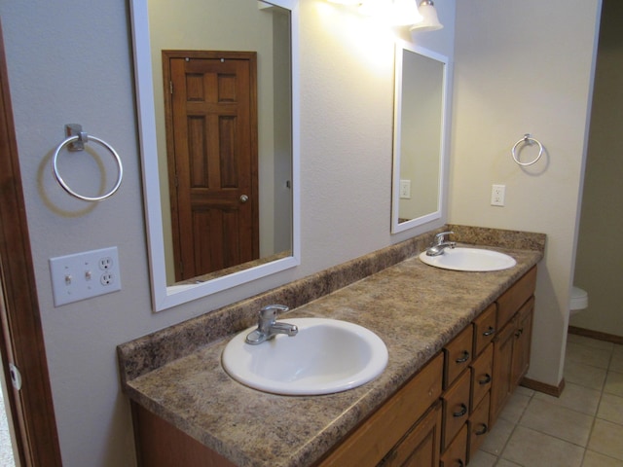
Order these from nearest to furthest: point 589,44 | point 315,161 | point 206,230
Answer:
point 206,230, point 315,161, point 589,44

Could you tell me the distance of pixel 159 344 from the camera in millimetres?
1101

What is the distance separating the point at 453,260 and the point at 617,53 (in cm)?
183

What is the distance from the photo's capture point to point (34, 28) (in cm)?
84

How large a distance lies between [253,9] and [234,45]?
129mm

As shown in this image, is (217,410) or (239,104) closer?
(217,410)

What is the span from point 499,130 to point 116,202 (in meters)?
2.08

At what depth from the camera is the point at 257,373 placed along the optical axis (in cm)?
118

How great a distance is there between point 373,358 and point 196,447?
0.47 metres

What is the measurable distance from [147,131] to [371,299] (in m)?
0.97

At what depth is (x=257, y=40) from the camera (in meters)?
1.32

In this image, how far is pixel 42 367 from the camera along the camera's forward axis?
900mm

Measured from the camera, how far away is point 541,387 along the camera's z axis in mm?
2455

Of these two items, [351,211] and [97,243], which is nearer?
[97,243]

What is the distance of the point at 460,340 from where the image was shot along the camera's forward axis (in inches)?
58.1

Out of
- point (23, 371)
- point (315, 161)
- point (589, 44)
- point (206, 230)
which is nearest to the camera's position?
point (23, 371)

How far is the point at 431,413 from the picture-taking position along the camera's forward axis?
1351 millimetres

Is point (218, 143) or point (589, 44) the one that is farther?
point (589, 44)

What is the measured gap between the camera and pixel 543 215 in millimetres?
2314

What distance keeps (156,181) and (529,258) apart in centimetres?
185

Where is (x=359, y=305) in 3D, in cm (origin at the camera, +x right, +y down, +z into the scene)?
(17, 25, 155)

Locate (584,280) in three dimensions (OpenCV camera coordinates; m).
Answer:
(1.92, 0.33, 3.11)

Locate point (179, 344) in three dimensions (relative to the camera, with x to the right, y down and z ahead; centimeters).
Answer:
(-34, 29, 115)
